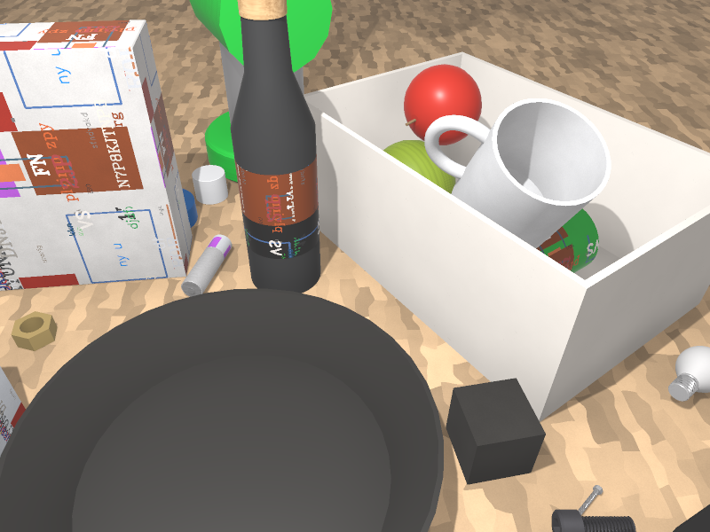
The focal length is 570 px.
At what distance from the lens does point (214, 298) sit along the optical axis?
1.325 feet

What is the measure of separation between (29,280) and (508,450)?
0.40 m

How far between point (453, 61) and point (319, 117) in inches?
7.40

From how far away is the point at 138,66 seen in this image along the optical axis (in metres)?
0.37

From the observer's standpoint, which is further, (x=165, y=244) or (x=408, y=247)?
(x=165, y=244)

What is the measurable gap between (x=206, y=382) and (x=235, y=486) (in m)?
0.08

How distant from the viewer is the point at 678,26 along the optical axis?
1.04m

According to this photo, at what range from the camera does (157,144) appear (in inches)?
16.30

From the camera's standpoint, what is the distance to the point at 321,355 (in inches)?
15.89

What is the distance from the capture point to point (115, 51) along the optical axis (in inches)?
14.30

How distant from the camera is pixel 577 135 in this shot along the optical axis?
0.38 m

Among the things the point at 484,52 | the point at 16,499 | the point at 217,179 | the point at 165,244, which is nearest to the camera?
the point at 16,499

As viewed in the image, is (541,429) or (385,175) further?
(385,175)

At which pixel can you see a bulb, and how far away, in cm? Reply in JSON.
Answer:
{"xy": [691, 373], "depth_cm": 38.0}

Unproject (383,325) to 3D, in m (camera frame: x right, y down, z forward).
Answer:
(0.023, 0.047, 0.444)

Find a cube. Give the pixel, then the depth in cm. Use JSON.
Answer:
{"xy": [493, 430], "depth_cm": 32.4}

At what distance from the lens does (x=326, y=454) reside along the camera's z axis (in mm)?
352

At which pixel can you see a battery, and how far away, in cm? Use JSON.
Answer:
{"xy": [207, 266], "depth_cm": 47.2}

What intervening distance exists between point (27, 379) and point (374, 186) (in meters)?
0.28

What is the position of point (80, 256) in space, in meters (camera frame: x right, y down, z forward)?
(-0.222, -0.008, 0.459)

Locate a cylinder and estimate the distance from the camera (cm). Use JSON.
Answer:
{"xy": [209, 184], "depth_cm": 55.8}
